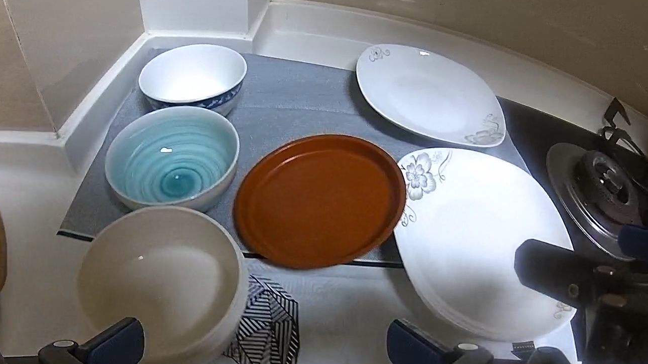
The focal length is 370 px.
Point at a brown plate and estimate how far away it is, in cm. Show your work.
Position in the image: (320, 201)
Opposite edges: (233, 216), (406, 185)
Apparent size = √((406 − 233)² + (216 − 185)²) = 176 px
Actual size ≈ 15.1 cm
Distance = focal length × actual size ÷ apparent size = 370 × 15.1 ÷ 176 = 31.7 cm
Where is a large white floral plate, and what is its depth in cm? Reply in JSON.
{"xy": [478, 244], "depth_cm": 30.3}
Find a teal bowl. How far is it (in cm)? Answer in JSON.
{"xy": [172, 164], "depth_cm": 36.6}
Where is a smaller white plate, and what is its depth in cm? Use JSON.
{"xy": [428, 101], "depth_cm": 44.2}
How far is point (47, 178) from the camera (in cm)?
36.8
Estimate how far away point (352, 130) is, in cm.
41.4
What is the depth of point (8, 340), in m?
0.268
